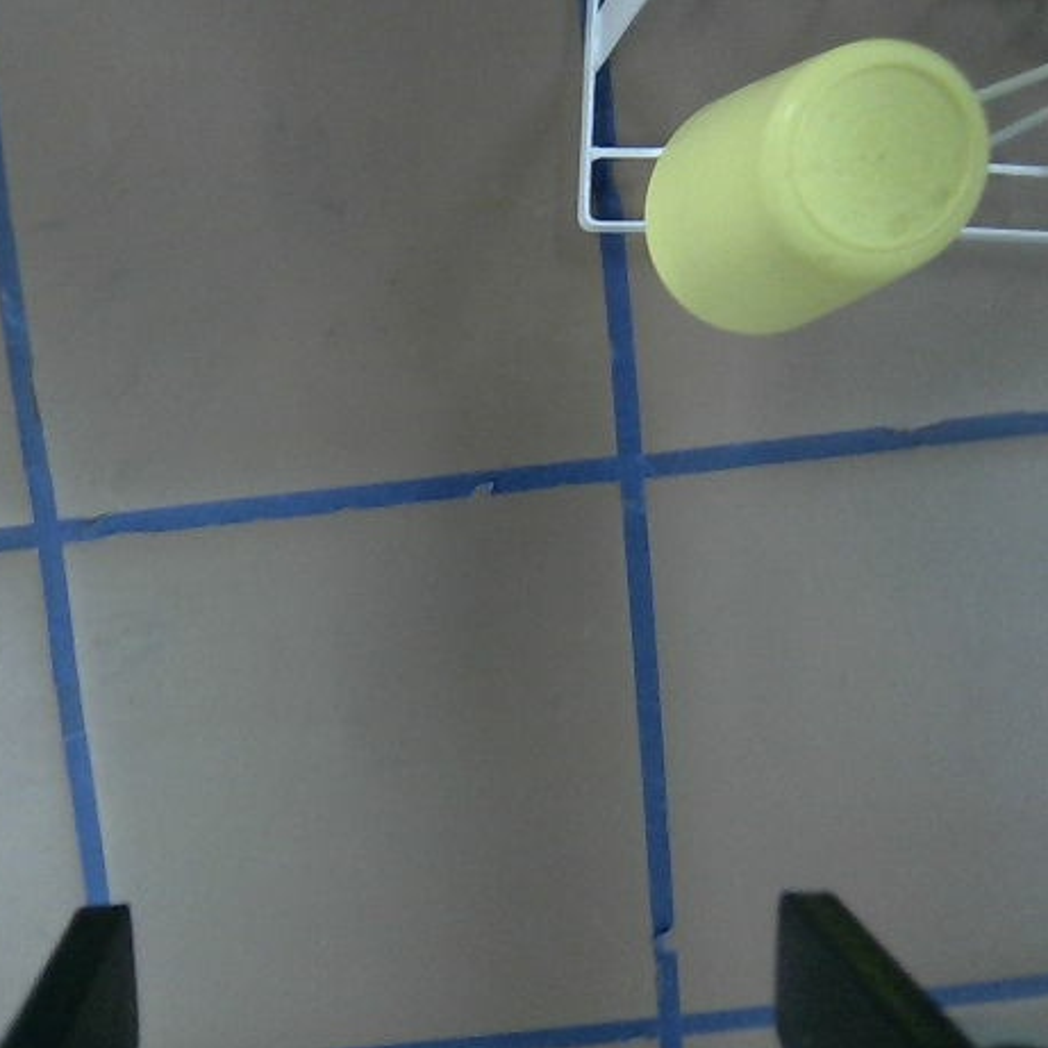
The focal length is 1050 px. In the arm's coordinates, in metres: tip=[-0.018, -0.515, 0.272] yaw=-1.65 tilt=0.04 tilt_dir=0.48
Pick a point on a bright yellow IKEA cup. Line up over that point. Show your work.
Bright yellow IKEA cup: at (817, 183)
Where the gripper would land: (415, 642)
Error right in the image ≈ 0.098 m
Error up in the image ≈ 0.139 m
Image right, in the arm's axes = (cos(yaw), sin(yaw)) = (cos(-1.65), sin(-1.65)) = (-0.079, -0.997)
Image up, in the arm's axes = (-sin(yaw), cos(yaw)) = (0.997, -0.079)
Move = error right × image right + error up × image up = 0.098 × (-0.079, -0.997) + 0.139 × (0.997, -0.079) = (0.131, -0.109) m
Goal = tip + move = (-0.018, -0.515) + (0.131, -0.109) = (0.113, -0.624) m
Distance to move = √(0.131² + (-0.109)²) = 0.170 m
Lined up already (within 0.02 m)? 0.170 ≥ 0.02, so no
